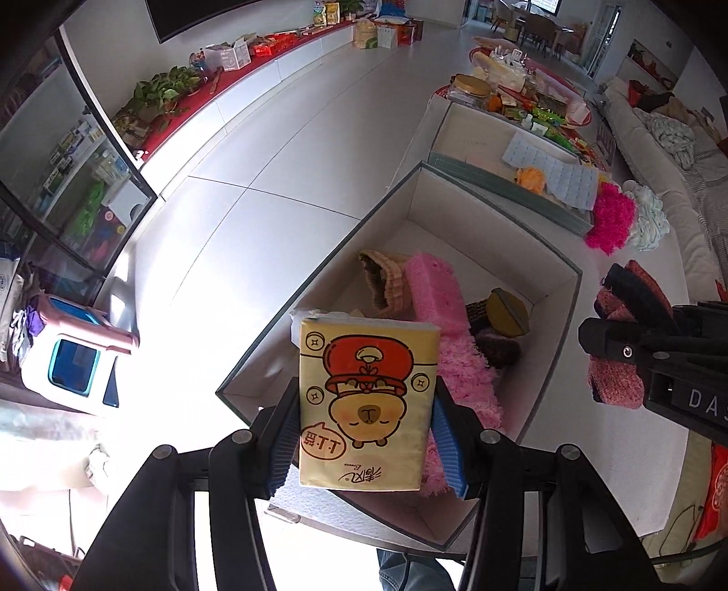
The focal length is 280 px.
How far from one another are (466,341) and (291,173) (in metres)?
1.123

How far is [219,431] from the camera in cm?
73.5

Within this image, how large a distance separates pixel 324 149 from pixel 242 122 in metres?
0.633

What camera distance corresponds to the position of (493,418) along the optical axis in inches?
7.60

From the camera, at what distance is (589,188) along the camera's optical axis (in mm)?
342

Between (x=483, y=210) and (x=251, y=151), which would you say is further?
(x=251, y=151)

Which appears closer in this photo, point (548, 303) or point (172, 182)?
point (548, 303)

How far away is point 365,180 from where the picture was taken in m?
1.062

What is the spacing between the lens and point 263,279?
90.8cm

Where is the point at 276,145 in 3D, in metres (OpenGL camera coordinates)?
(-0.440, 0.805, -1.150)

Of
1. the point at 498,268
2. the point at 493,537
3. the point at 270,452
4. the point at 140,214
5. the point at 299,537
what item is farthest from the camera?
the point at 140,214

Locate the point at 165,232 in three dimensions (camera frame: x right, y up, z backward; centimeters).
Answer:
(-89.4, 34.5, -98.0)

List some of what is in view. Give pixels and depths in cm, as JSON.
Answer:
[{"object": "yellow tissue pack", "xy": [364, 400], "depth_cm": 9.9}]

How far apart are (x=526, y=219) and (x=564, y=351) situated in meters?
0.200

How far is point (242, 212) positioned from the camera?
1006mm

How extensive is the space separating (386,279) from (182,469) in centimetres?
21.4

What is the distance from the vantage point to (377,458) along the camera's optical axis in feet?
0.326

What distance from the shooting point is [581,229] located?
1.104ft
